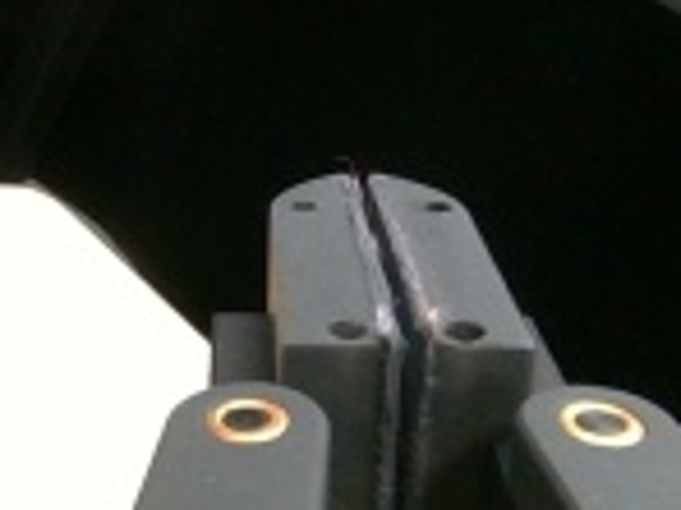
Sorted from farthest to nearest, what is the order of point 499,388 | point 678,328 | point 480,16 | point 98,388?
point 480,16 > point 678,328 > point 98,388 > point 499,388

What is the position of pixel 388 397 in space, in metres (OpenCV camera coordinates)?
(0.004, 0.012, 0.083)

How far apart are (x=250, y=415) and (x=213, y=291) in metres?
1.63

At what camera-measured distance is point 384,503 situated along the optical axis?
0.281ft

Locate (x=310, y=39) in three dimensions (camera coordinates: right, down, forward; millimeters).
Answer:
(-49, -342, 1563)

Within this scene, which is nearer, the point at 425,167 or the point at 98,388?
the point at 98,388

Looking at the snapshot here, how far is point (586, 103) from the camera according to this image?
1354mm

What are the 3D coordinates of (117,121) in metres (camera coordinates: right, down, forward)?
(-0.403, -0.240, 1.764)

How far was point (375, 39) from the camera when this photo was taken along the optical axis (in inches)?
59.38

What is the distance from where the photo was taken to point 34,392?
49.1cm

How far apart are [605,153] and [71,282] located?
36.13 inches

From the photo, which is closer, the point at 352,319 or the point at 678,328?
the point at 352,319

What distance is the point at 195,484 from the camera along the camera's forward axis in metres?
0.06

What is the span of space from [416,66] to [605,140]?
11.79 inches

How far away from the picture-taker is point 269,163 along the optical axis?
1616mm

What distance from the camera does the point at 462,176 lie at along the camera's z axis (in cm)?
145.2

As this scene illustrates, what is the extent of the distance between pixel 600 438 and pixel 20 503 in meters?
0.39

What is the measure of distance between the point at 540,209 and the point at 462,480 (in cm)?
134.3

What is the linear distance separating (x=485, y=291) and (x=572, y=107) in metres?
1.33

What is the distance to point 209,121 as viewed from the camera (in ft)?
5.47

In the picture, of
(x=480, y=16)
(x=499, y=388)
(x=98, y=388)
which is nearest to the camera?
(x=499, y=388)

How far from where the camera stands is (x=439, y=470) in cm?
8.3

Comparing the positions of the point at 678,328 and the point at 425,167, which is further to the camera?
the point at 425,167
